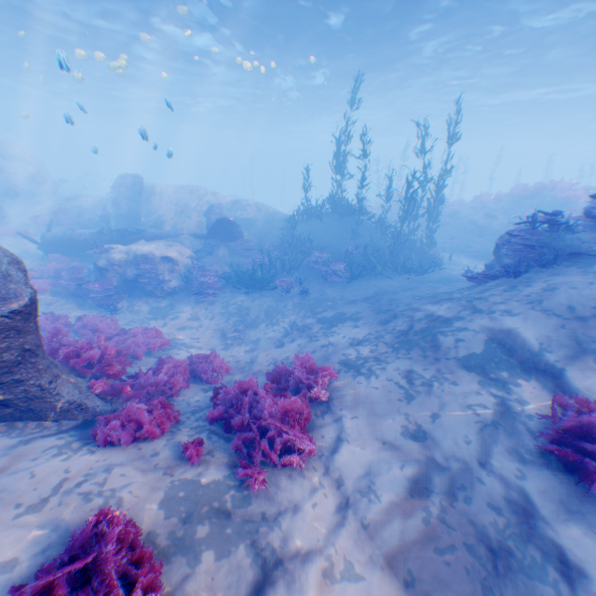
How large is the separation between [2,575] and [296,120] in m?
51.7

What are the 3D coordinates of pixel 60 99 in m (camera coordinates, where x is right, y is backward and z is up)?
(-30.89, -38.84, 25.92)

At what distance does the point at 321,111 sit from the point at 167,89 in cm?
1847

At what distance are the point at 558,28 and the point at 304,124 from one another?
3577 cm

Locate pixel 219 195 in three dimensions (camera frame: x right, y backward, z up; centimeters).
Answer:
(-573, -2170, 749)

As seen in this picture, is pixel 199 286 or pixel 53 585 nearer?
pixel 53 585

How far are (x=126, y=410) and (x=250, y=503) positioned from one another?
8.06 feet

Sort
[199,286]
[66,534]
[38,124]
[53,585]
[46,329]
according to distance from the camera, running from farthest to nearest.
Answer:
[38,124]
[199,286]
[46,329]
[66,534]
[53,585]

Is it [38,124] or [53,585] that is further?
[38,124]

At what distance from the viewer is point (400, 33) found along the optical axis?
18.4 meters

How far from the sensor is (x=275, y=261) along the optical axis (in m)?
14.9

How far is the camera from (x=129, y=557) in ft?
8.12

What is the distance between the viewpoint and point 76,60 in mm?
25422

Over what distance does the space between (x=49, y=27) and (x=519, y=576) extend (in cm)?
3263

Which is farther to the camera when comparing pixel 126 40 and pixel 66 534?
pixel 126 40

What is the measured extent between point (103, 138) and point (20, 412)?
3825 inches

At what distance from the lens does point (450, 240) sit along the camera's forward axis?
63.8ft

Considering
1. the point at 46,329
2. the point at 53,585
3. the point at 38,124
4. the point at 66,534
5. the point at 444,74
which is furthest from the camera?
the point at 38,124

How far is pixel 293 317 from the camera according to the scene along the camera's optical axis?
11.3 meters

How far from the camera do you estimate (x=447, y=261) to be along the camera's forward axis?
1672cm

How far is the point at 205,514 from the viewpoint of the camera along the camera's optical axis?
346 cm

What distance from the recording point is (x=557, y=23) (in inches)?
653

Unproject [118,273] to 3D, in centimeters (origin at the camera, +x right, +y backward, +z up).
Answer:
(-810, -1346, 111)
